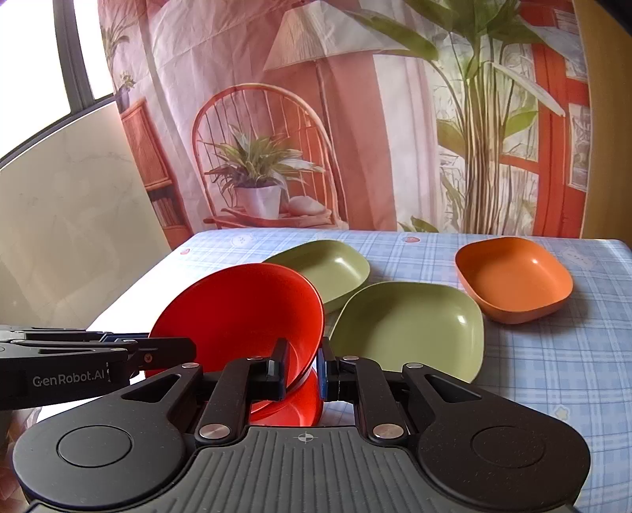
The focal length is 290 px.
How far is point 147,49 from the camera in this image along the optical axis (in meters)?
0.570

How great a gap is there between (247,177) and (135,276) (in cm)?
75.9

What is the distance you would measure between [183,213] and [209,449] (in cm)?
97.9

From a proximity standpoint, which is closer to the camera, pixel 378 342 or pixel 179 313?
pixel 179 313

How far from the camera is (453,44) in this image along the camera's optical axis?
1.056 feet

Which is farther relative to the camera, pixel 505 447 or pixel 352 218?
pixel 352 218

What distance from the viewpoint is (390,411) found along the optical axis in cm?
6.4

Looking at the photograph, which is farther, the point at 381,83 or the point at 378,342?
the point at 381,83

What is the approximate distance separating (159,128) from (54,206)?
0.547 meters

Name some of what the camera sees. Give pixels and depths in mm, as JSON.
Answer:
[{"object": "green bowl", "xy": [328, 272], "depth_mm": 422}, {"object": "orange bowl", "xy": [514, 283], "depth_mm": 310}, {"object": "green plate", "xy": [411, 332], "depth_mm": 292}]

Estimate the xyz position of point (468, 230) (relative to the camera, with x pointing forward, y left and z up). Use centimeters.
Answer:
(51.5, -32.7, 8.7)

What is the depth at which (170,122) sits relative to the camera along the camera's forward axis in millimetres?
700

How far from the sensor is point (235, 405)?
66 millimetres

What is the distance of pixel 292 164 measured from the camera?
618 mm

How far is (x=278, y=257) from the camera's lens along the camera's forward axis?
17.42 inches

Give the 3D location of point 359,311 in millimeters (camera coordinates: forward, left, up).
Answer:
(318, -62, -40)

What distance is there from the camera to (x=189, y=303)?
169 millimetres

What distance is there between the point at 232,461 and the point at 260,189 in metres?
0.700
